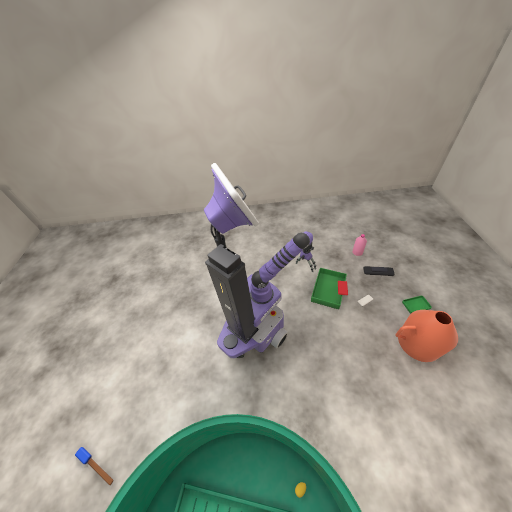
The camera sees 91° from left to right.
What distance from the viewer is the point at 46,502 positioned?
1.41 metres

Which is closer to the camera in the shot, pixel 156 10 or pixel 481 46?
pixel 156 10

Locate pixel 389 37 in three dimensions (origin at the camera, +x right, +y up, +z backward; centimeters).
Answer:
(107.8, 176.5, -200.2)

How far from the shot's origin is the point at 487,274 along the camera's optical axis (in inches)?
85.17

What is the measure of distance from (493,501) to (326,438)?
836 mm

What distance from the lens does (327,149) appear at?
2.65 meters

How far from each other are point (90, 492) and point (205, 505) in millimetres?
689

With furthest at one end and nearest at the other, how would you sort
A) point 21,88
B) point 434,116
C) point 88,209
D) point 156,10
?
point 88,209, point 434,116, point 21,88, point 156,10

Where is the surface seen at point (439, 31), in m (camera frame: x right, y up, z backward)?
(1.478, 1.808, -1.996)

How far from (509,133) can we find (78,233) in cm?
446.1

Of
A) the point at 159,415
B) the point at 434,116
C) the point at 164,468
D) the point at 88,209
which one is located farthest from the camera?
the point at 88,209

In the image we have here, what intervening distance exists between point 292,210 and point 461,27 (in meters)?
2.02

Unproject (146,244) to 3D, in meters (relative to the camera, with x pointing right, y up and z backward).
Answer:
(-1.233, 0.129, -2.791)

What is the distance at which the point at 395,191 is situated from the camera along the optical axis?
3.06 meters

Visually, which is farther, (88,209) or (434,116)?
(88,209)

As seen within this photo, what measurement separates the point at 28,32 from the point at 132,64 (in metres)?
0.71

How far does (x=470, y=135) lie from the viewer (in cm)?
244.5

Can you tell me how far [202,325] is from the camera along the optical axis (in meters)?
2.06

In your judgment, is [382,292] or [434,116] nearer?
[382,292]

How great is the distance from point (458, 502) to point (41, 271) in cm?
376.5

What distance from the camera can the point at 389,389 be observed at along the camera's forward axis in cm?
164.1

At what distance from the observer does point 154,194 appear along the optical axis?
2910 millimetres

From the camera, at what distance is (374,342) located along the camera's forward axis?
1854mm
